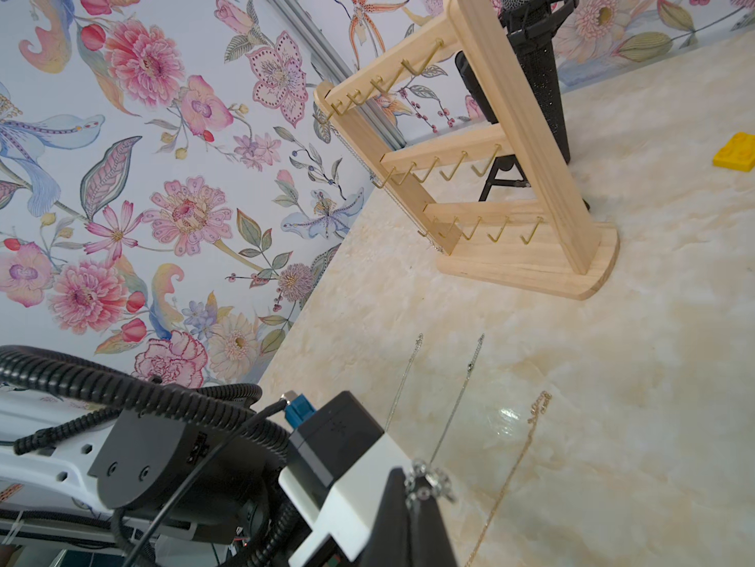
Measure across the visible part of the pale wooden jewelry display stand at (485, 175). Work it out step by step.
True size: about 27.6 cm
Endpoints: (397, 44), (567, 297)
Apparent size = sqrt((567 - 397)^2 + (297 - 44)^2) = 305 px
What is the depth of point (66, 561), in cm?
71.0
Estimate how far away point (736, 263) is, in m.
0.29
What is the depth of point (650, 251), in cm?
34.2
